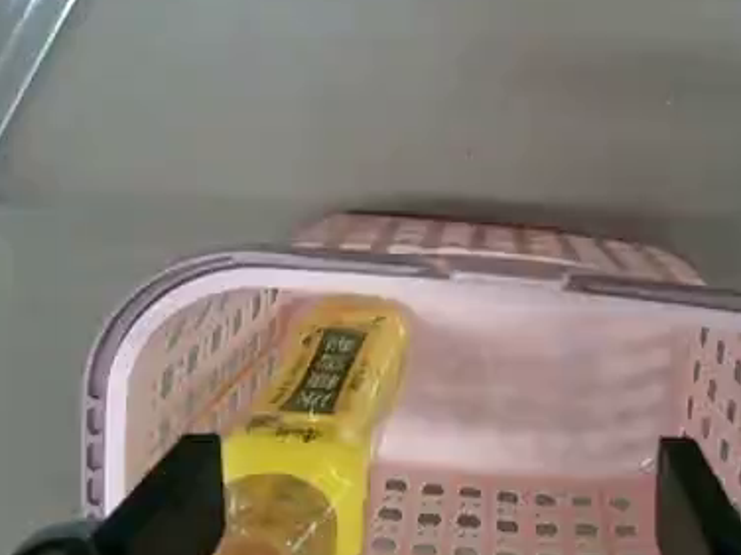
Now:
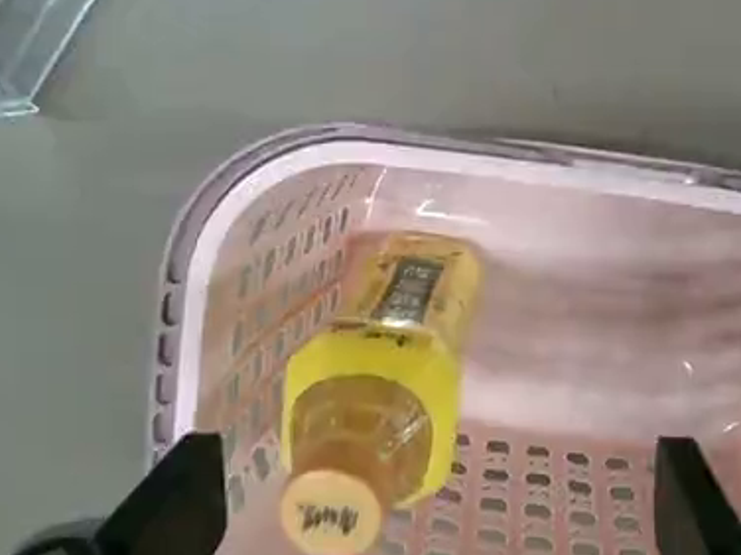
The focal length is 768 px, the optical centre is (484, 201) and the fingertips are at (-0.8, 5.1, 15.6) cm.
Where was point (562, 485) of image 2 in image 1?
[491, 525]
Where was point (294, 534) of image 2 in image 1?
out of view
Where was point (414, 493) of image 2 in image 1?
out of view
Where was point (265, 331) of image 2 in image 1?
[195, 416]
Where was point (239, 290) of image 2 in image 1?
[161, 391]
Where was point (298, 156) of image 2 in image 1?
[198, 284]
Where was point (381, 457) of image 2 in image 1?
[287, 552]
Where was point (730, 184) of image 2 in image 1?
[596, 289]
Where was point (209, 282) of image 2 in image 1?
[128, 394]
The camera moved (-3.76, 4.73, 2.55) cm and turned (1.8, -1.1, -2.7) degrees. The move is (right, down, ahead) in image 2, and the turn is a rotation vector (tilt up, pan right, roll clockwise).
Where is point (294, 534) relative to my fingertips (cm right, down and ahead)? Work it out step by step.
Match in image 1: out of view, so can't triangulate
Depth ≈ 21.5 cm
Right of the camera = (x - centre x) · depth / focal length = (294 - 484) · 21.5 / 768 = -5.3 cm
Down from the camera = (y - centre y) · depth / focal length = (534 - 201) · 21.5 / 768 = 9.3 cm
Offset = (right, down, depth) - fingertips = (-5.3, 9.3, 21.5) - (-0.8, 5.1, 15.6) = (-4.5, 4.2, 5.9) cm
Between the fingers? no
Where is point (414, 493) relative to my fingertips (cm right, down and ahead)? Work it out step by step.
Match in image 1: out of view, so can't triangulate
Depth ≈ 24.9 cm
Right of the camera = (x - centre x) · depth / focal length = (414 - 484) · 24.9 / 768 = -2.3 cm
Down from the camera = (y - centre y) · depth / focal length = (493 - 201) · 24.9 / 768 = 9.5 cm
Offset = (right, down, depth) - fingertips = (-2.3, 9.5, 24.9) - (-0.8, 5.1, 15.6) = (-1.5, 4.4, 9.3) cm
Between the fingers? no
